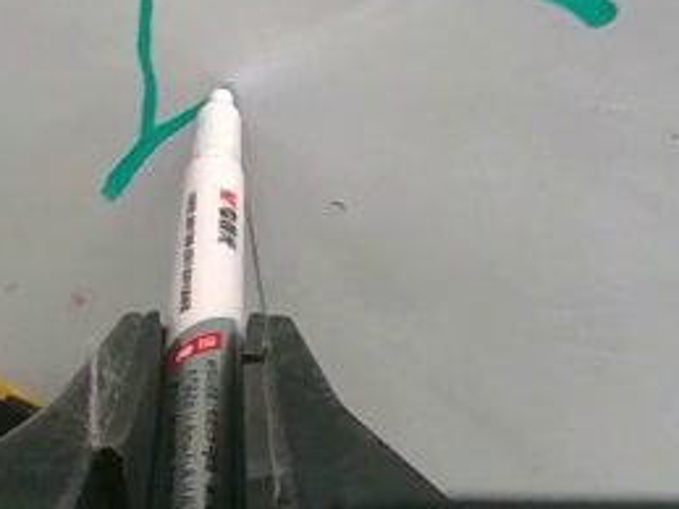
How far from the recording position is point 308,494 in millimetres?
86

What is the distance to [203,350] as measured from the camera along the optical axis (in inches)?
5.38

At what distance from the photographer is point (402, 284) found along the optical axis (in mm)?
218

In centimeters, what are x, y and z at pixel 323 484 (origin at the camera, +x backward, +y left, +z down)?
(-8.8, 0.1, 1.8)

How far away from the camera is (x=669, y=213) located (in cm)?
19.3

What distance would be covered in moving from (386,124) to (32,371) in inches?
4.52

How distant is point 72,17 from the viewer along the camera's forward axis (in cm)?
20.9

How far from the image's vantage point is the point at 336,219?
21.5 centimetres

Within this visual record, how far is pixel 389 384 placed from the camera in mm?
233

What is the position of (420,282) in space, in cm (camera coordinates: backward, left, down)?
(-21.7, -1.5, 0.5)

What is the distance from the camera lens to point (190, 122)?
0.701 ft

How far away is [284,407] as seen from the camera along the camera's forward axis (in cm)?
10.7

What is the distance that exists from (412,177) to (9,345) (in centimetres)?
11.3

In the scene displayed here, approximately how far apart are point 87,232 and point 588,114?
0.107 metres

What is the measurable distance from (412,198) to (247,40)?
0.041 meters

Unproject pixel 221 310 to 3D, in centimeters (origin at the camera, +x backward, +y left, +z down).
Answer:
(-14.6, 1.5, 0.7)
